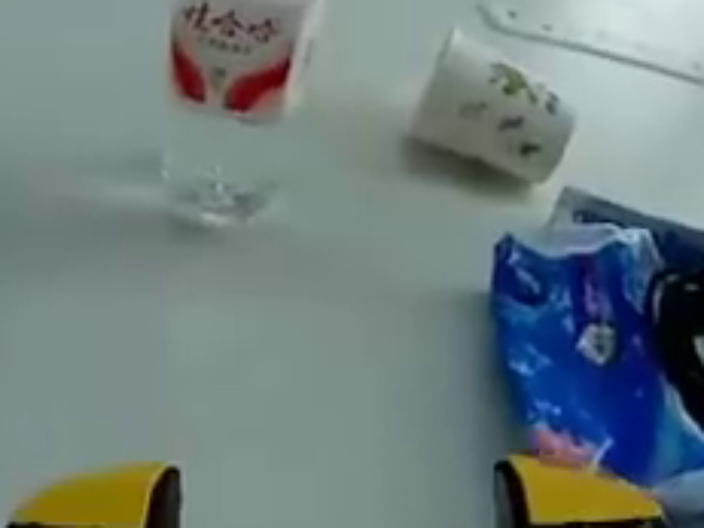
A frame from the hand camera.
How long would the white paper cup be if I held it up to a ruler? Looks like 76 millimetres.
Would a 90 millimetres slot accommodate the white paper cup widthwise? yes
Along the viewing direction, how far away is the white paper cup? Around 316 millimetres.
